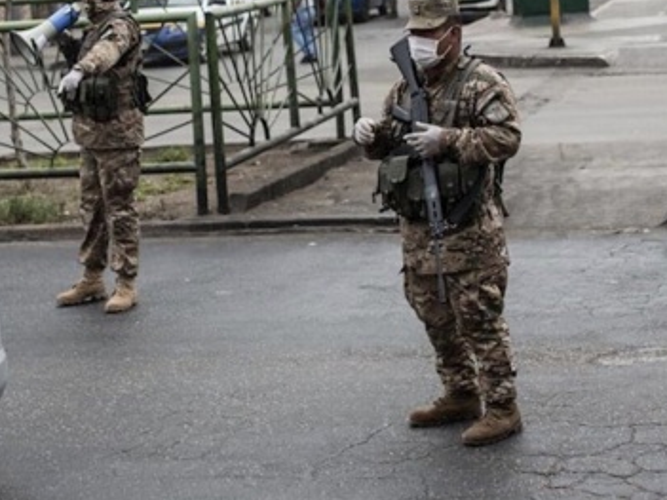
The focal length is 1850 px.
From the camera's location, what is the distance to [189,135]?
17974mm

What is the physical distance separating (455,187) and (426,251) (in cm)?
29

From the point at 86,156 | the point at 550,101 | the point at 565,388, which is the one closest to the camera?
the point at 565,388

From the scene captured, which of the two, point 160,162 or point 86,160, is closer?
point 86,160

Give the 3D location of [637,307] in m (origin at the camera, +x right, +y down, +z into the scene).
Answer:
(1.50, 0.28, 9.39)

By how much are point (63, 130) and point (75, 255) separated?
2.54m

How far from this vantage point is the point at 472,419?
731cm

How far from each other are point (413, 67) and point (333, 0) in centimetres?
840

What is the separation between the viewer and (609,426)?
7166mm

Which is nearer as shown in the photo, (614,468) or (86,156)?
(614,468)

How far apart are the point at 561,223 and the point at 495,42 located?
1649 centimetres

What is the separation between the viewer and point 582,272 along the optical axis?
410 inches

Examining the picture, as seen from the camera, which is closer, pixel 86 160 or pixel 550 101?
pixel 86 160

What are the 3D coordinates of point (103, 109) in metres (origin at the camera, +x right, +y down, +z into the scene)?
(-1.20, -0.73, 9.60)

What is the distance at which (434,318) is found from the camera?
706 centimetres

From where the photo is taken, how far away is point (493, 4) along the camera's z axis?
37893mm

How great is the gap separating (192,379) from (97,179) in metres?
1.98

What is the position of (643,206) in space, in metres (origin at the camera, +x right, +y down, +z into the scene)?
(2.01, -0.29, 12.28)

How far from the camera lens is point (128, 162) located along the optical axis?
9.75 meters

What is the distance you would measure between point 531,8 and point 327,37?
18.1m

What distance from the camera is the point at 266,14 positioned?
14.0 meters

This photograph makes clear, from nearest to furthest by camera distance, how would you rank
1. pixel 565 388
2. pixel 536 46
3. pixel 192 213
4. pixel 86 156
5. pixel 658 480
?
pixel 658 480 → pixel 565 388 → pixel 86 156 → pixel 192 213 → pixel 536 46

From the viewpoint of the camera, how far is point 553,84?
73.3ft
